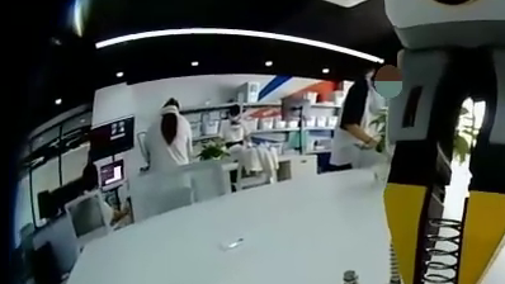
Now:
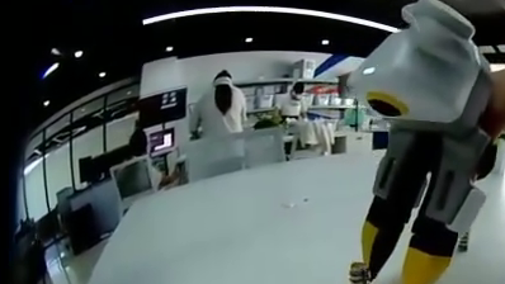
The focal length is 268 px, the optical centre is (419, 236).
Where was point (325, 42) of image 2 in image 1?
[268, 63]
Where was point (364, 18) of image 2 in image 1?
[306, 37]
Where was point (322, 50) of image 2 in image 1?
[266, 71]
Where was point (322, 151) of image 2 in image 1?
[268, 178]
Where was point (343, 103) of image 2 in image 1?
[287, 125]
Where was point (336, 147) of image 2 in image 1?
[281, 173]
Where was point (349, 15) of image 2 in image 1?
[292, 35]
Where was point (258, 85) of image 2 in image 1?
[204, 111]
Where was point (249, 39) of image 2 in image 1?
[195, 63]
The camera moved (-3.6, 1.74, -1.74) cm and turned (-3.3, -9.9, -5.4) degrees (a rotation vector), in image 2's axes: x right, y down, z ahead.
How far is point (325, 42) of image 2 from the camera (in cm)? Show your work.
Match in image 1: (268, 63)
Lens distortion: too large to triangulate
Depth: about 335.7 cm
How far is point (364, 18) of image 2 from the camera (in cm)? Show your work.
Match in image 1: (306, 37)
Lens distortion: too large to triangulate
Depth: about 306.3 cm
